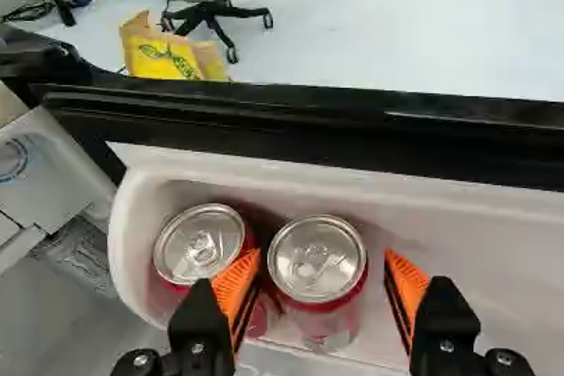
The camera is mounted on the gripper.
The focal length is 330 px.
Question: For a 4.1 in opening, is the can seen at (316, 256) narrow enough? (Y/N)
Answer: Y

Question: Depth estimate for the can seen at (316, 256), please. (in inches) Just the number.
Answer: 7.1

